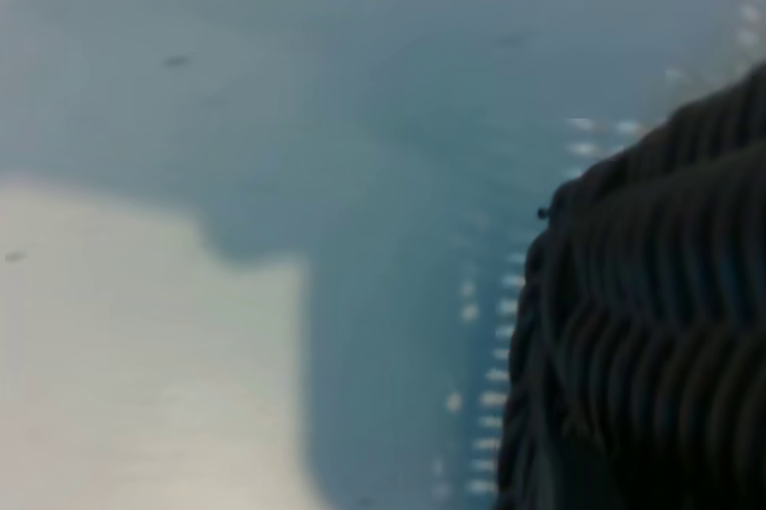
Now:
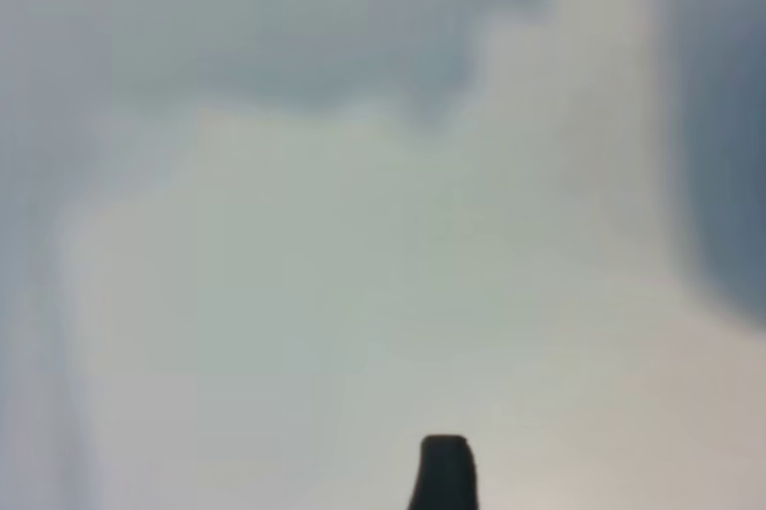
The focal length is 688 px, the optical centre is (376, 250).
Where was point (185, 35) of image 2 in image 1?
out of view
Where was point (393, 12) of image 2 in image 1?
out of view
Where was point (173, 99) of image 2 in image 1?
out of view
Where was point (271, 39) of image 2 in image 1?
out of view
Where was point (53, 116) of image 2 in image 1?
out of view
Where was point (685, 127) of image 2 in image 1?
out of view
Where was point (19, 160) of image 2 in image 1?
out of view
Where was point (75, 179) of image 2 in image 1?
out of view
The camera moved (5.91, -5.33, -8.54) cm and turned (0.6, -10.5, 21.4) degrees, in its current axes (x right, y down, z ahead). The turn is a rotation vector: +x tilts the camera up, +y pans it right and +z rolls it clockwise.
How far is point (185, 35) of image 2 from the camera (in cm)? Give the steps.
Match in image 1: out of view, so can't triangulate
Estimated depth ≈ 23.9 cm
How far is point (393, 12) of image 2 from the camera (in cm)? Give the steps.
Match in image 1: out of view, so can't triangulate
Estimated depth ≈ 24.5 cm
